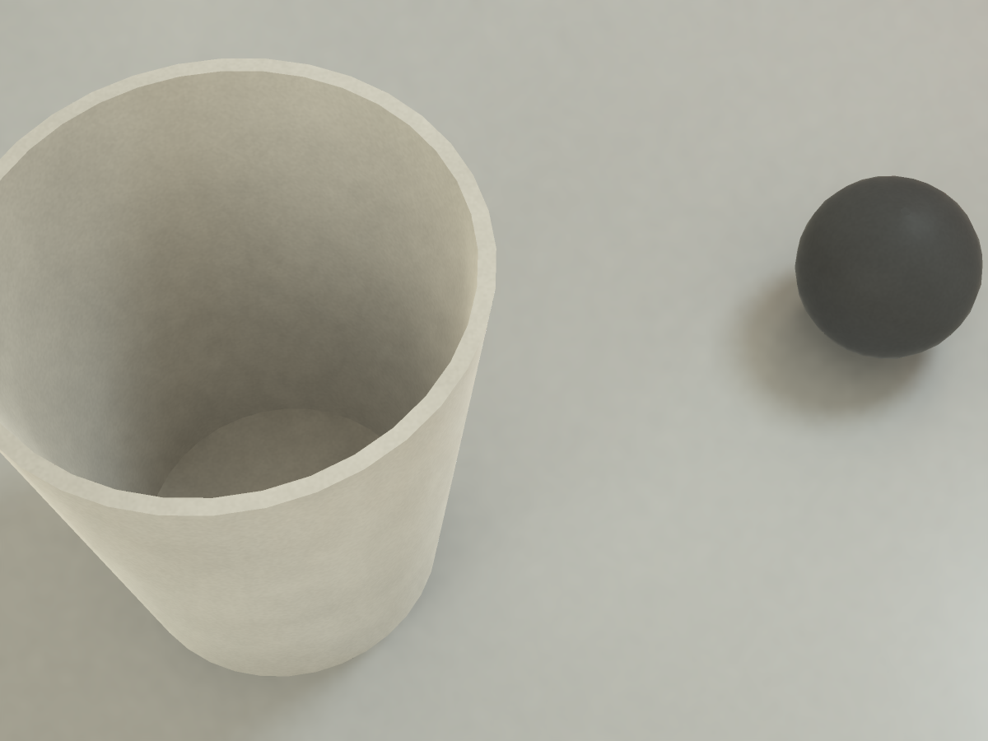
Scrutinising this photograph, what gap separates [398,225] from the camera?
30.7 centimetres

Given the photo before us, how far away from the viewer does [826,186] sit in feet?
1.318

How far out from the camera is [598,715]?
332 millimetres

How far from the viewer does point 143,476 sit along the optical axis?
34.8 cm

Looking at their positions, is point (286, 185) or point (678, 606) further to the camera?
point (678, 606)

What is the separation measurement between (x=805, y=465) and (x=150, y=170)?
0.153m

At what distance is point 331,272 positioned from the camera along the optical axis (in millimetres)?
330

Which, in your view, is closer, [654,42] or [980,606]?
[980,606]

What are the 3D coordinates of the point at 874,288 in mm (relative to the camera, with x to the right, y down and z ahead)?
(79, -17, 347)

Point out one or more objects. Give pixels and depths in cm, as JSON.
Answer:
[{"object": "ball", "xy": [888, 267], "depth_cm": 34.5}]

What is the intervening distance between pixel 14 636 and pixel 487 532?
10.0 cm

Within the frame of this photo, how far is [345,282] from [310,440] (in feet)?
0.151

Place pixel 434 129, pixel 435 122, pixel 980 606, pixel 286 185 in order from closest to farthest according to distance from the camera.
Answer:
1. pixel 434 129
2. pixel 286 185
3. pixel 980 606
4. pixel 435 122

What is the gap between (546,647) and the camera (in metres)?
0.340

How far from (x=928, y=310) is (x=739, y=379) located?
1.81 inches

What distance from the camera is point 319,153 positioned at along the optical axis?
12.05 inches

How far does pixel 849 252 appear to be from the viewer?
13.72 inches

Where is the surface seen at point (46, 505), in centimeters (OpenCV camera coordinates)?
(-9.6, 2.9, 35.8)
